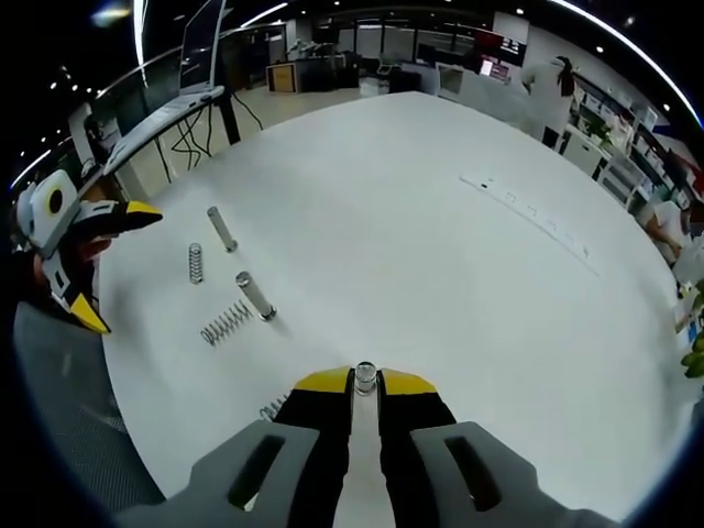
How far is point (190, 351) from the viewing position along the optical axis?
168 millimetres

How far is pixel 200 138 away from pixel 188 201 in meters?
3.42

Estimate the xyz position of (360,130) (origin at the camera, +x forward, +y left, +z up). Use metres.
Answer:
(0.437, 0.002, 0.297)

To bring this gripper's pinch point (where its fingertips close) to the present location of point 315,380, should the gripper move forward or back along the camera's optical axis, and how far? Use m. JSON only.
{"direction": "back", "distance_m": 0.030}

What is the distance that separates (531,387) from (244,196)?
0.42 metres

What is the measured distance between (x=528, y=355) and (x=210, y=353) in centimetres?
29.7

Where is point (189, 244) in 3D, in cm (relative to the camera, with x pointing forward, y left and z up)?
(24.4, 22.5, 3.2)

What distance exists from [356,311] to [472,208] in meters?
0.22

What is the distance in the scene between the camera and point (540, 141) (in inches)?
28.68

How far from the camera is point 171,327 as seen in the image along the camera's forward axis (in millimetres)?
179

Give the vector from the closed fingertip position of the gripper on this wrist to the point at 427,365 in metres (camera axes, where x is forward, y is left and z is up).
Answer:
(0.047, -0.050, -0.017)

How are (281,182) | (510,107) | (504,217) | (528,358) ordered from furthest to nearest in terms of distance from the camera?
1. (510,107)
2. (281,182)
3. (504,217)
4. (528,358)

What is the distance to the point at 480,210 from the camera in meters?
0.29

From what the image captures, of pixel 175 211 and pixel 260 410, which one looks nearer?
pixel 260 410

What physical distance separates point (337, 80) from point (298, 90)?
846 millimetres

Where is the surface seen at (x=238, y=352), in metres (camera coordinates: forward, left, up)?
(0.173, 0.107, -0.072)

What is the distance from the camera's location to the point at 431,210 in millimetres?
281

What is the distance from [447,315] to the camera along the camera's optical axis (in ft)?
0.65

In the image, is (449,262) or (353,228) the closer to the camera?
(449,262)

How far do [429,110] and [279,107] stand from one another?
3.69 m

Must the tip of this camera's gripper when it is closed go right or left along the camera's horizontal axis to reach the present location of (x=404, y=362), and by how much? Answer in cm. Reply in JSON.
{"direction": "right", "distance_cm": 3.0}

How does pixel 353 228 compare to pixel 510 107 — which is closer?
pixel 353 228

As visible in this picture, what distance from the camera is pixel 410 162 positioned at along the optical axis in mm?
355

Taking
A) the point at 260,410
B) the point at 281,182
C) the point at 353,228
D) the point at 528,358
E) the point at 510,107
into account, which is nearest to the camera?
the point at 260,410

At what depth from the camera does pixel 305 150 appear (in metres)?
0.38

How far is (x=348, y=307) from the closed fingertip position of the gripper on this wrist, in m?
0.08

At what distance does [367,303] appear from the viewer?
0.673 feet
